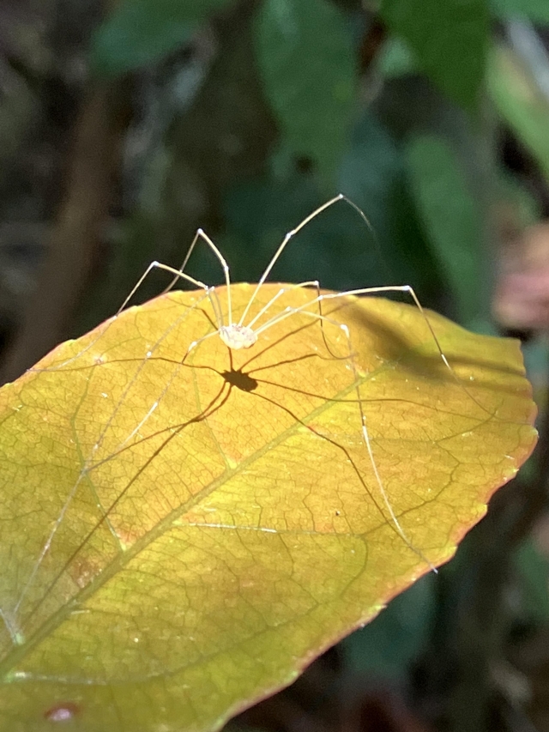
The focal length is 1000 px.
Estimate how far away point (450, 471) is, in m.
0.102
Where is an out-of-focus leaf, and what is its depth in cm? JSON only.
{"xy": [448, 219], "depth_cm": 21.1}
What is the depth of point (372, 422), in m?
0.108
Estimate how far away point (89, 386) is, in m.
0.107
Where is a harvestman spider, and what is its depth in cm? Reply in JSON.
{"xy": [253, 332], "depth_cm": 12.3}
